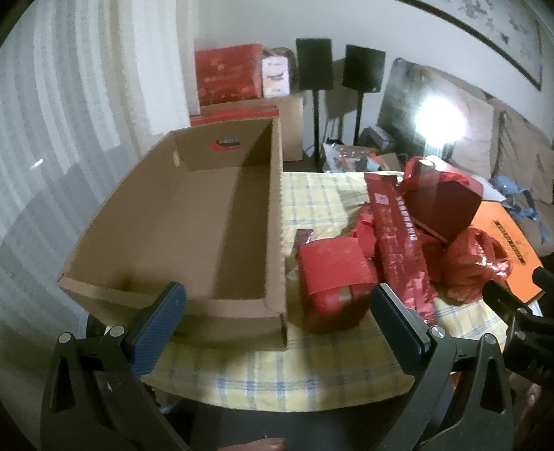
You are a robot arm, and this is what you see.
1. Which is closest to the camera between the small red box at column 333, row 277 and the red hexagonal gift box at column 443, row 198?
Closer: the small red box
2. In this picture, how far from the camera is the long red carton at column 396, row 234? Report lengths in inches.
The depth is 10.5 inches.
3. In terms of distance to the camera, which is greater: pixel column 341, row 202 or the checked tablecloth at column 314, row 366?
Pixel column 341, row 202 is further.
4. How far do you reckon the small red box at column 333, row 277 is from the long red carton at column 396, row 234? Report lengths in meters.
Best guess: 0.148 meters.
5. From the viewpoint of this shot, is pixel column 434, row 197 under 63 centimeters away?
Yep.
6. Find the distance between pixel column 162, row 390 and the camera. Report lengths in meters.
0.163 meters.
